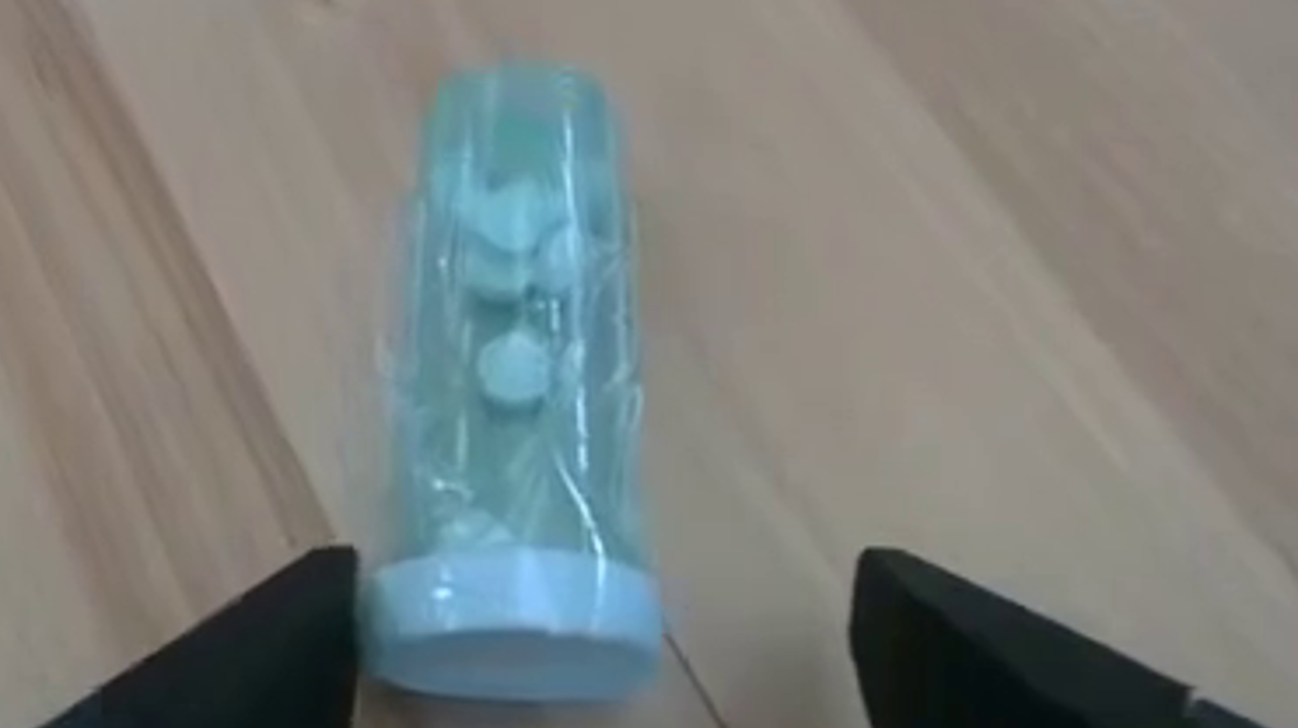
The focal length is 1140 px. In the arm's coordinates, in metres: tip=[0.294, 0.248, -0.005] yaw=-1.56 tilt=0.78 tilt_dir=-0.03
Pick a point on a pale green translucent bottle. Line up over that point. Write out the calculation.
Pale green translucent bottle: at (509, 600)
Where the gripper would land: (635, 584)
Offset right in the image ~ -0.013 m
Offset up in the image ~ -0.007 m
Image right, in the arm's axes = (cos(yaw), sin(yaw)) = (cos(-1.56), sin(-1.56)) = (0.011, -1.000)
Image up, in the arm's axes = (-sin(yaw), cos(yaw)) = (1.000, 0.011)
Move = offset right * image right + offset up * image up = -0.013 * (0.011, -1.000) + (-0.007) * (1.000, 0.011) = (-0.007, 0.013) m
Goal = tip + move = (0.294, 0.248) + (-0.007, 0.013) = (0.287, 0.261) m
Distance to move = sqrt((-0.007)**2 + 0.013**2) = 0.015 m
Lined up to begin with (within 0.02 m)? 0.015 < 0.02, so yes
